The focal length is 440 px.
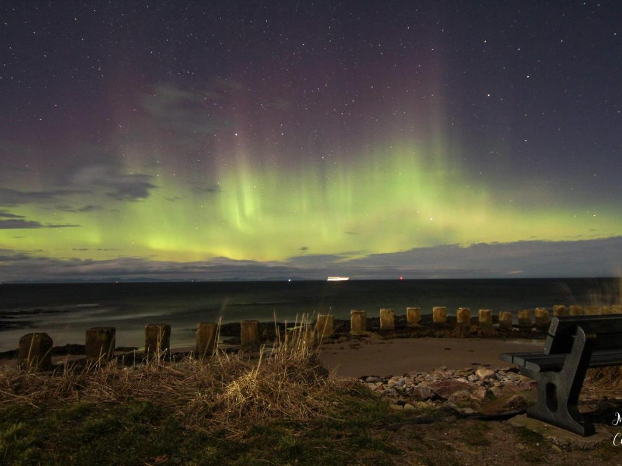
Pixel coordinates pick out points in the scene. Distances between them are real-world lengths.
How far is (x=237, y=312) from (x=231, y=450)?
33987 millimetres

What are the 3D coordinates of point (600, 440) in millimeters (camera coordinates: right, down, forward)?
(2605, 1866, 3892)

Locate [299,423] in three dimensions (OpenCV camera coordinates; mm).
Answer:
(-115, 1949, 4511)

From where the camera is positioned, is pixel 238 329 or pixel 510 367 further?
pixel 238 329

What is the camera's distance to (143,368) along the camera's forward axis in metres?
5.90

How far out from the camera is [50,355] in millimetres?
8875

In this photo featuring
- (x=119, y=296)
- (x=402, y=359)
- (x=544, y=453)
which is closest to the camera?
(x=544, y=453)

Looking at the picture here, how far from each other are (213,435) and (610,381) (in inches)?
222

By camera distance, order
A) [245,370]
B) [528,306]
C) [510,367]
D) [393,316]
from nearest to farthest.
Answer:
[245,370] < [510,367] < [393,316] < [528,306]

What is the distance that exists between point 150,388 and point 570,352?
470 cm

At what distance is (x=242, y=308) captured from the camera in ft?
138

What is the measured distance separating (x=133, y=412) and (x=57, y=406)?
1.05 m

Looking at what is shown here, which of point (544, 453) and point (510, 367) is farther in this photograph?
point (510, 367)

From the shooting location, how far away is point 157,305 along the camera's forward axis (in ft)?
152

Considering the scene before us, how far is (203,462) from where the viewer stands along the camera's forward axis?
141 inches

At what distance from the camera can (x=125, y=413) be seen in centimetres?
474

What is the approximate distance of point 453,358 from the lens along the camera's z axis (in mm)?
11322

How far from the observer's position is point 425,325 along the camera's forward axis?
722 inches

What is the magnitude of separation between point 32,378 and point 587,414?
6498mm

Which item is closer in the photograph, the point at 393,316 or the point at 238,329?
the point at 393,316

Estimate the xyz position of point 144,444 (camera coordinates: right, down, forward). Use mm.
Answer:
(-1489, 1902, 3985)

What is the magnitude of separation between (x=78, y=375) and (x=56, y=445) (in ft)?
6.17

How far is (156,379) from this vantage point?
5.65 metres
